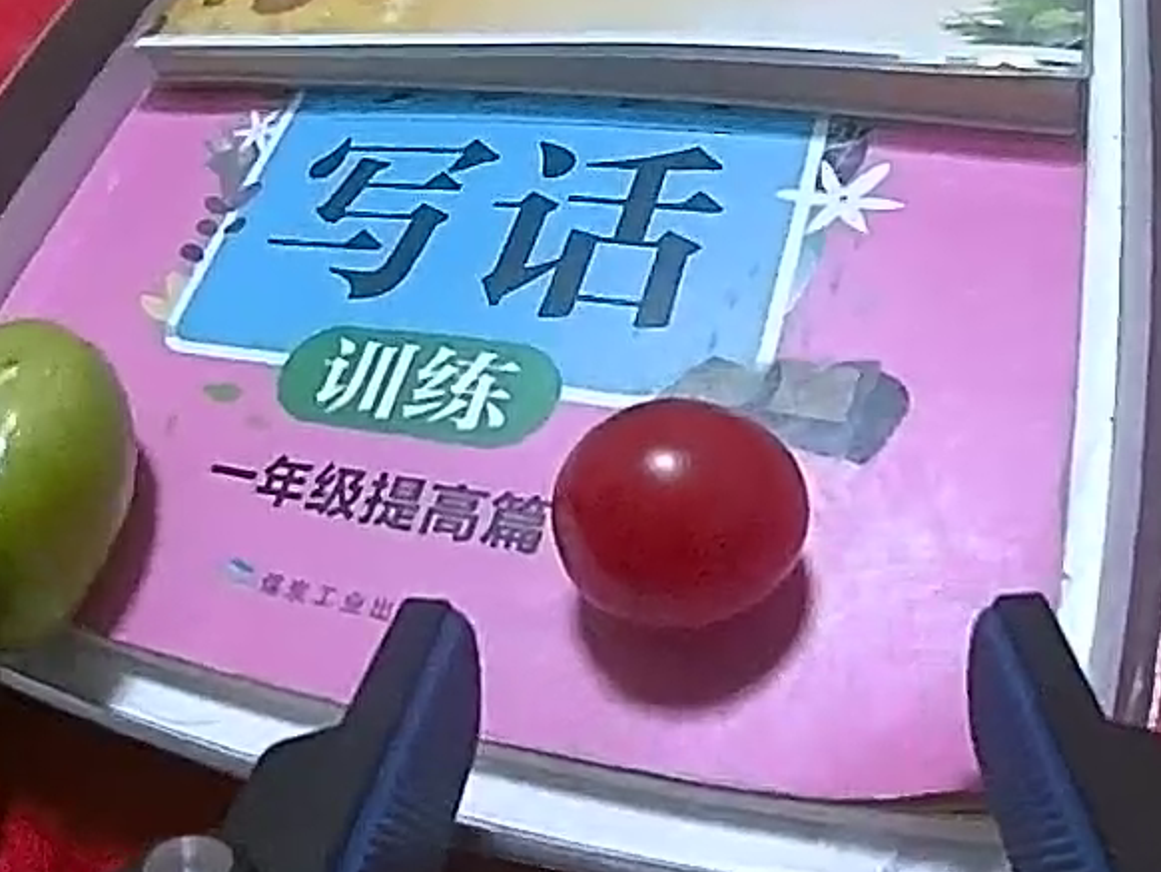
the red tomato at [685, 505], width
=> The breadth of the red tomato at [685, 505] is about 32 mm.
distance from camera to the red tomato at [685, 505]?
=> The red tomato at [685, 505] has a depth from the camera of 148 mm.
